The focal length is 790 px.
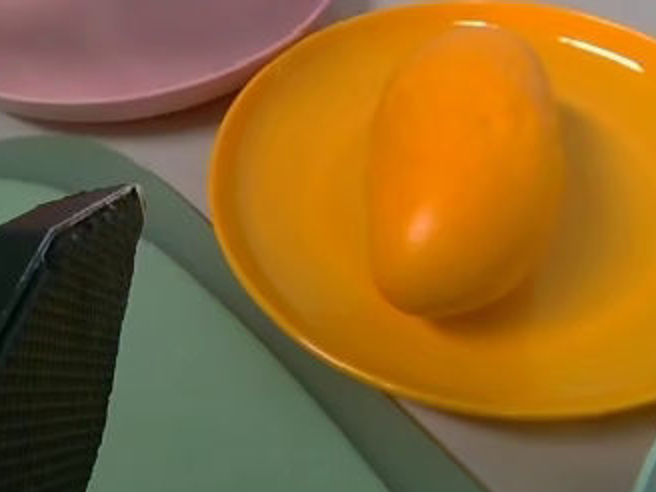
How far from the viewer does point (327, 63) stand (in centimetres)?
31.7

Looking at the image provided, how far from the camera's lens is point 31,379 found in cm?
6.9

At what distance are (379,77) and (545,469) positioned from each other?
6.59 inches

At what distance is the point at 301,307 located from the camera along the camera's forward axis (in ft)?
0.79

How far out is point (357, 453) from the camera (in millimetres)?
217

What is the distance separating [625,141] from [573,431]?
120mm

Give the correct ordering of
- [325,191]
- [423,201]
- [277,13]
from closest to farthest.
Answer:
[423,201], [325,191], [277,13]

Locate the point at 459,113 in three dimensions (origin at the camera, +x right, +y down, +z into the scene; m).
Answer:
(0.039, -0.040, 0.234)

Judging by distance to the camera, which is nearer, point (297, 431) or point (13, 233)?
point (13, 233)

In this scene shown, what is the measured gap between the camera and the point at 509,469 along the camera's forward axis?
0.21 m

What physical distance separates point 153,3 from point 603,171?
0.23 meters

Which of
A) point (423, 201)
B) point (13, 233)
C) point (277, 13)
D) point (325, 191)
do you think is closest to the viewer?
point (13, 233)

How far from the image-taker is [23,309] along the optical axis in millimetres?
68

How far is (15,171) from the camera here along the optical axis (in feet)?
0.97

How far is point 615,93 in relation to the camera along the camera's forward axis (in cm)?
29.9

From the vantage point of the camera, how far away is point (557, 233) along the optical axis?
25.9cm

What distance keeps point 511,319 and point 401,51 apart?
5.17 inches

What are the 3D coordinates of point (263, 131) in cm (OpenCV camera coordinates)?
(-2.4, -4.3, 29.1)

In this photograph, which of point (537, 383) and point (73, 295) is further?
point (537, 383)

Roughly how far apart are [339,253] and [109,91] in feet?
0.43

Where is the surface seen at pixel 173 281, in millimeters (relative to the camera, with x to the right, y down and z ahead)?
(-49, 11, 256)

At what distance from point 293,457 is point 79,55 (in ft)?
0.71
